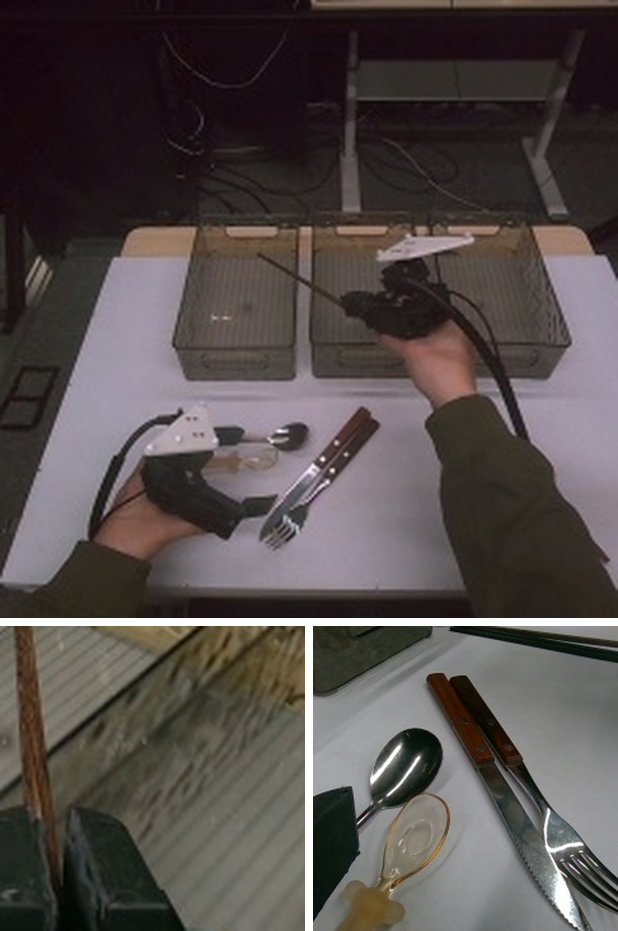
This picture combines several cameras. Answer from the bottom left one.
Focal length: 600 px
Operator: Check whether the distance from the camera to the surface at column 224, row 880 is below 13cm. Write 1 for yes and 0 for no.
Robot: 0
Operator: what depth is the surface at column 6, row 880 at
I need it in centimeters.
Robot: About 8cm
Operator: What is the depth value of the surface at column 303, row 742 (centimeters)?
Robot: About 33cm
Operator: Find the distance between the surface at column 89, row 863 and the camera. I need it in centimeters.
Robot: About 8cm
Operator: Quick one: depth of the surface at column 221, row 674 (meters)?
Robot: About 0.25m
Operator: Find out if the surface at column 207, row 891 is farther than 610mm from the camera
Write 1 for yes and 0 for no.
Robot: 0
